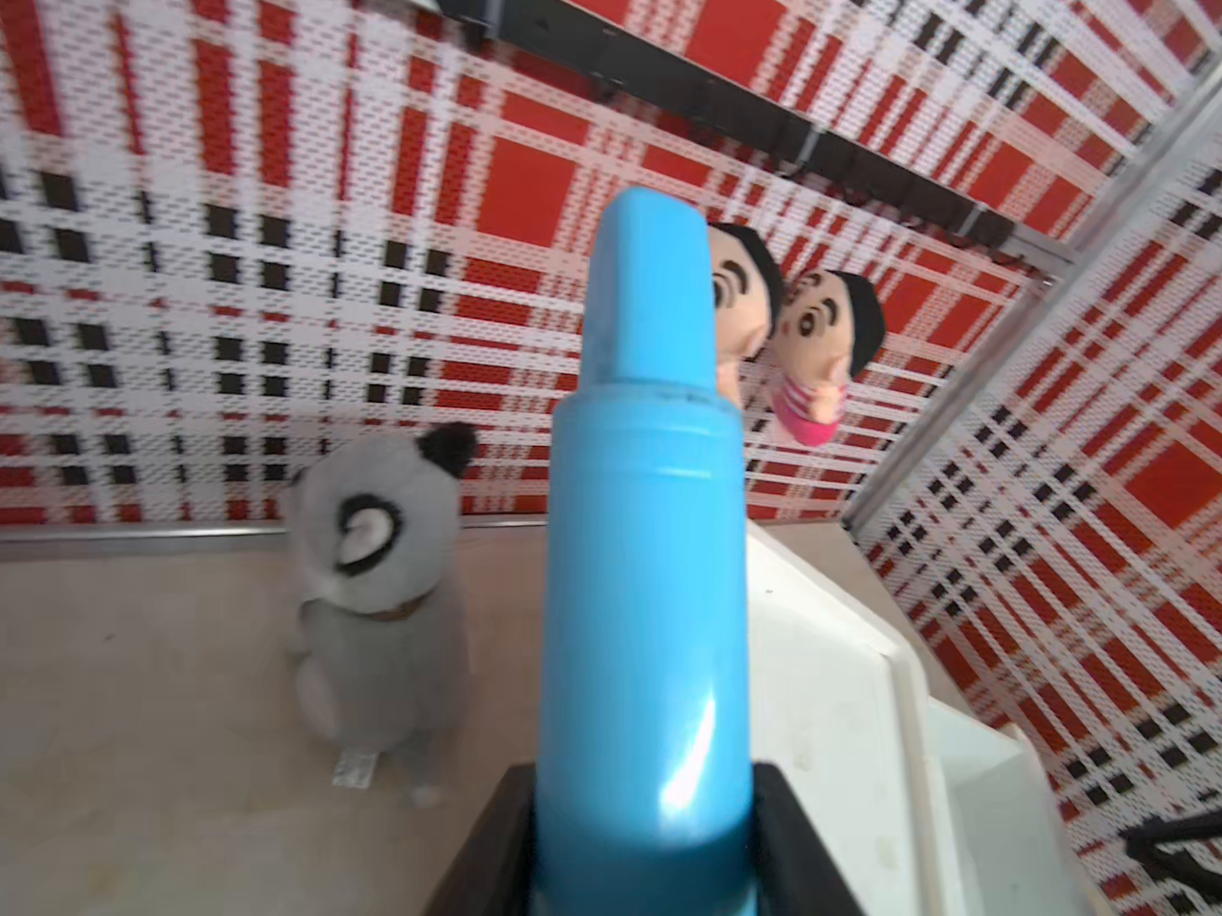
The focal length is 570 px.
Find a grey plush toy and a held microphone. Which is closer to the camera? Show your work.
Grey plush toy: at (379, 604), depth ≈ 38.2 cm
Held microphone: at (644, 638), depth ≈ 7.5 cm
Compare the depths: 7.5 < 38.2
Closer: held microphone
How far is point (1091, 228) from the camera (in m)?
0.702
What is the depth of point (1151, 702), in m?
0.665
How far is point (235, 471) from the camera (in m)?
0.540
